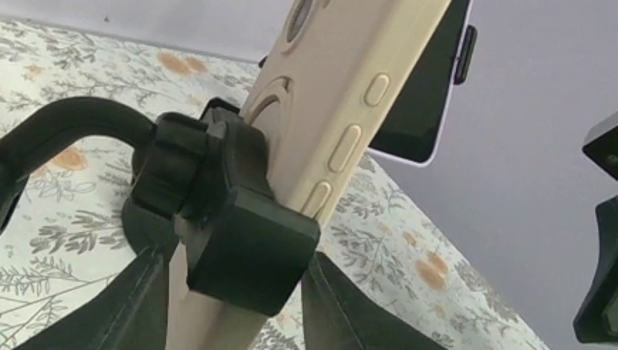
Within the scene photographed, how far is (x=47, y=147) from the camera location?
0.521ft

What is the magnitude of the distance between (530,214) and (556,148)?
0.277ft

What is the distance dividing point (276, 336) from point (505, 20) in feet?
1.788

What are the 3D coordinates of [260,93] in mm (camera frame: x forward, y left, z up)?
(177, 14, 24)

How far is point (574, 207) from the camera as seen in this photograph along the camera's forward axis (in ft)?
2.470

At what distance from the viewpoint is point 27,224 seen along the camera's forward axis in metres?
0.359

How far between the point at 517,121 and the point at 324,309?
73.0 cm

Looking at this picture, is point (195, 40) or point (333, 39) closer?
point (333, 39)

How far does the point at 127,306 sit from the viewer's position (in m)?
0.101

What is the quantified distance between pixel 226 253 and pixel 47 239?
271 millimetres

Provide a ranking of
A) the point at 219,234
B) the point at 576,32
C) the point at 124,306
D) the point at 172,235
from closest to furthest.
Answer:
the point at 124,306 < the point at 219,234 < the point at 172,235 < the point at 576,32

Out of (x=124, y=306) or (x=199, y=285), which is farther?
(x=199, y=285)

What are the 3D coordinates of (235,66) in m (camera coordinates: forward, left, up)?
(0.763, 0.094, 0.136)

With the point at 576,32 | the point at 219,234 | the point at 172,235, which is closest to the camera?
the point at 219,234

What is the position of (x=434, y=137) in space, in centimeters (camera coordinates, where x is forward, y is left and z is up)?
(36.6, -7.2, 2.2)

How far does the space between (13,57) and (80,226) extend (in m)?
0.187

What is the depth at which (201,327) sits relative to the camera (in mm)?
147

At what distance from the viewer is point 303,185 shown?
135 millimetres

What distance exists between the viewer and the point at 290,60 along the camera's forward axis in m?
0.167

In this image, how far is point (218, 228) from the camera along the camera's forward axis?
5.09 inches

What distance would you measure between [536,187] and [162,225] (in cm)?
52.1

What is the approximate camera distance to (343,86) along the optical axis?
0.132m

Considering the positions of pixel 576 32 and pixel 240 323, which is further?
pixel 576 32
